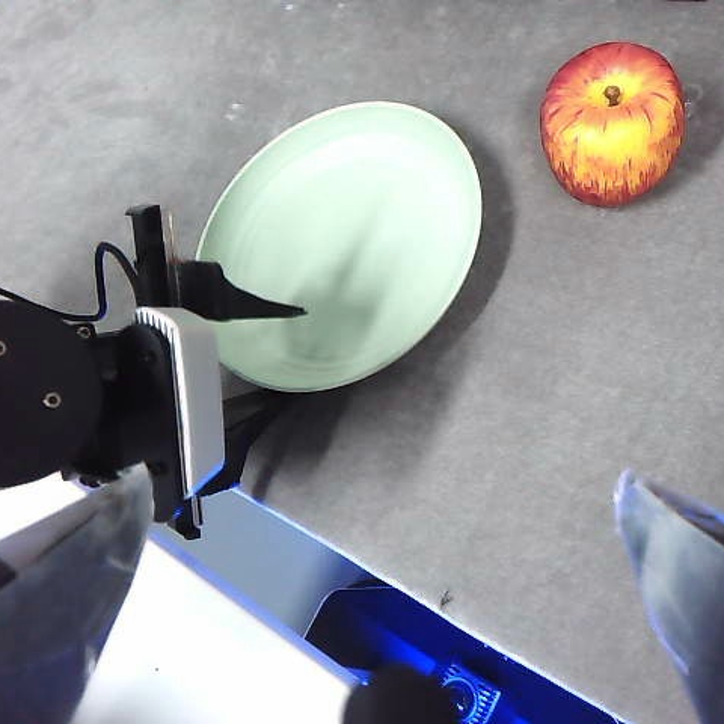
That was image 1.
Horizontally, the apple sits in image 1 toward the right.
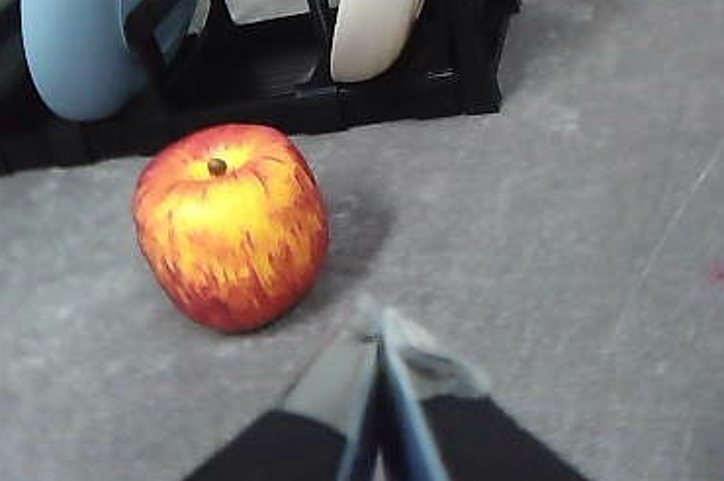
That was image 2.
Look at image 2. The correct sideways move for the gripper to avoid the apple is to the right.
